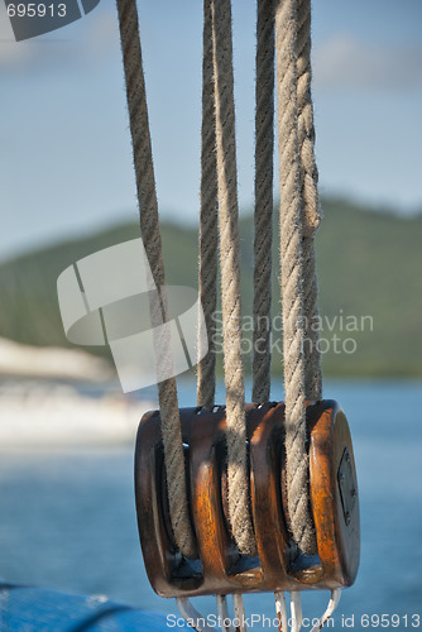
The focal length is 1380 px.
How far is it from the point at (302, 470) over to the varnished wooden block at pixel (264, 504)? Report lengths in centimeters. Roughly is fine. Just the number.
4

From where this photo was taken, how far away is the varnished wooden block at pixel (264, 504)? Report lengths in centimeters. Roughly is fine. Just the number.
114

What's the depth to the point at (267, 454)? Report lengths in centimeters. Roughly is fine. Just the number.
114

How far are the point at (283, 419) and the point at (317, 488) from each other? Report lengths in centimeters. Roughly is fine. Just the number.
6

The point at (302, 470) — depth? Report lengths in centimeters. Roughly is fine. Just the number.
113

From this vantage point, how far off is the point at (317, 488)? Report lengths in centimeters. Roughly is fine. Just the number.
113

